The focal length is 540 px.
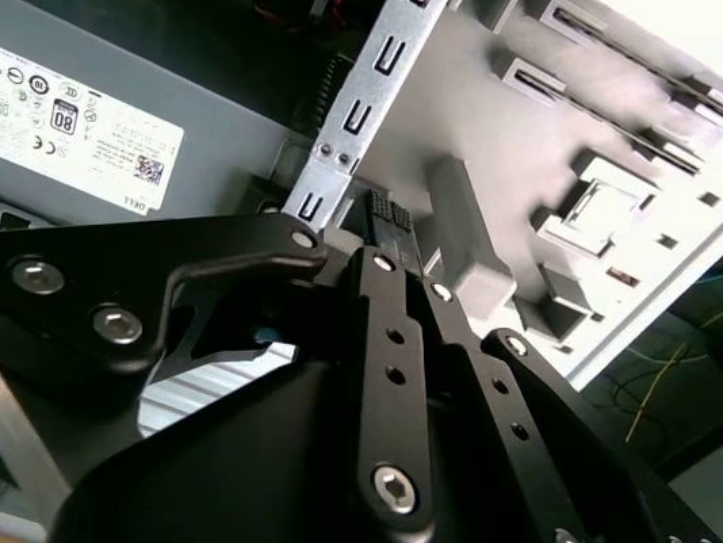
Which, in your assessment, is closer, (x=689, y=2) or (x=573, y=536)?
(x=573, y=536)

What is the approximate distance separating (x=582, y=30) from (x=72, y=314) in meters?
0.314

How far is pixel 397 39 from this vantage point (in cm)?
16.4

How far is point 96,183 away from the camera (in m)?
0.208

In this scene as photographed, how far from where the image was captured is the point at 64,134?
0.197 metres

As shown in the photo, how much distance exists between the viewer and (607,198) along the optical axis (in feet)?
1.195

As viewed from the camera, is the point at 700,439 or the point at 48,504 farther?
the point at 700,439

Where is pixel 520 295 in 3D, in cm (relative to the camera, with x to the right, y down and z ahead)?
(12.5, 1.9, 42.6)

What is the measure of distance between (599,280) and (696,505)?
5.792 feet

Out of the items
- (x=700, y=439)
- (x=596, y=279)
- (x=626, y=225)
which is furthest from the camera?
(x=700, y=439)

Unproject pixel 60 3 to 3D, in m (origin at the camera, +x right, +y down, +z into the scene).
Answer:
(-0.107, -0.096, 0.186)

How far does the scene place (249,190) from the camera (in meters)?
0.200

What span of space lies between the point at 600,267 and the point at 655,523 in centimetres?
35.4

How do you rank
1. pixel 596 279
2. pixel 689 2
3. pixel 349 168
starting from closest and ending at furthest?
1. pixel 349 168
2. pixel 689 2
3. pixel 596 279

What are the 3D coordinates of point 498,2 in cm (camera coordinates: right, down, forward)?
(7.5, -14.7, 29.2)

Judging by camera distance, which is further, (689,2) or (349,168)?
(689,2)

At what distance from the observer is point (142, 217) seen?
8.53 inches

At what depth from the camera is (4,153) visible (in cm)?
20.1

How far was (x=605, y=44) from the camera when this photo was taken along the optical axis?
1.046ft

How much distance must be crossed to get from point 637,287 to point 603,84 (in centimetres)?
17.3

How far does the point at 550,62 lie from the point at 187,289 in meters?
0.308

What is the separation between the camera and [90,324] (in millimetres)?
70

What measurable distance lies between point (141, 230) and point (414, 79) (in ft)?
0.916
